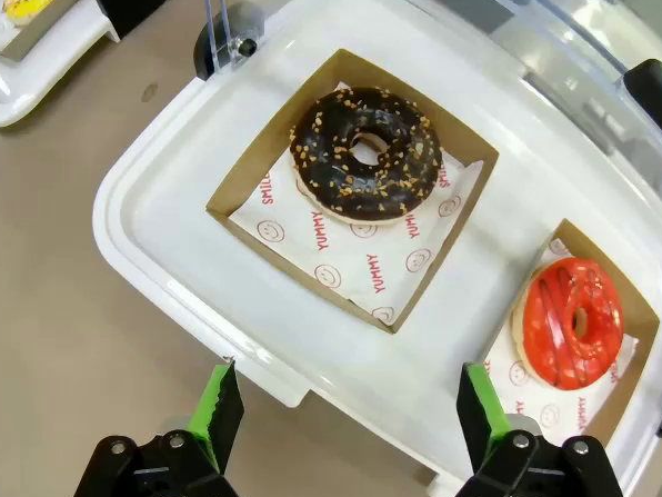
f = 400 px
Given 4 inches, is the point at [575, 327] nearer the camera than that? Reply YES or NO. NO.
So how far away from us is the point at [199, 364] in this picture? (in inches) 9.3 inches.
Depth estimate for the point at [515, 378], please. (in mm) 249 millimetres.
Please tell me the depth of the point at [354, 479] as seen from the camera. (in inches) 9.1 inches.
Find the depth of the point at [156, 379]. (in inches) 9.1 inches.
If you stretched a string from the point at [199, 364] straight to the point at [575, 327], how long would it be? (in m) 0.255 metres.
